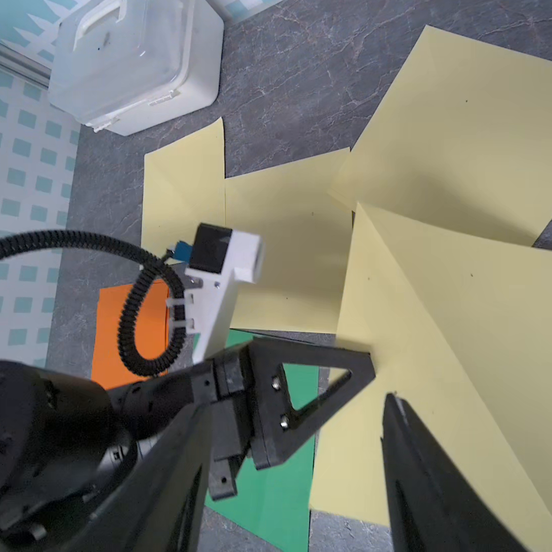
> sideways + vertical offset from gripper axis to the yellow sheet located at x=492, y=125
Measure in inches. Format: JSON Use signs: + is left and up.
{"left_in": -7.2, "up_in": 1.4}
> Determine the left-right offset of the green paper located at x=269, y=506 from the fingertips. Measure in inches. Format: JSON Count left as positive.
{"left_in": 1.0}
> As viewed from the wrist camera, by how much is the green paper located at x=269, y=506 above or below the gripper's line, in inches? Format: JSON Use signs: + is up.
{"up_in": -12.5}
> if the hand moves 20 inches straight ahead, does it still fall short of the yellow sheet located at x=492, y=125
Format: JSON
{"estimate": false}
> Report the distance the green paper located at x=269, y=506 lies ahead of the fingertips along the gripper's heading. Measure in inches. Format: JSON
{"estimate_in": 5.7}
